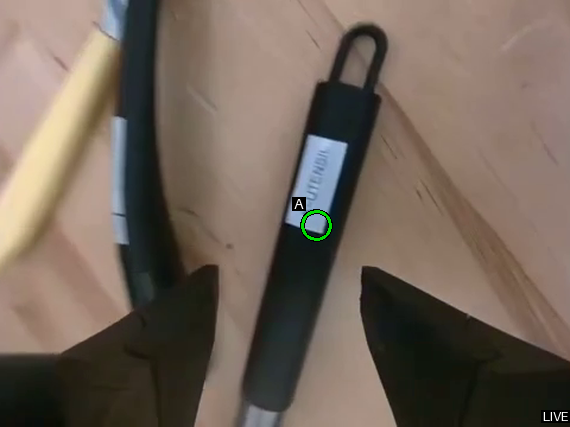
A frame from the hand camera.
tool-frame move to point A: 0.7 centimeters right / 1.2 centimeters up / 1.1 centimeters forward
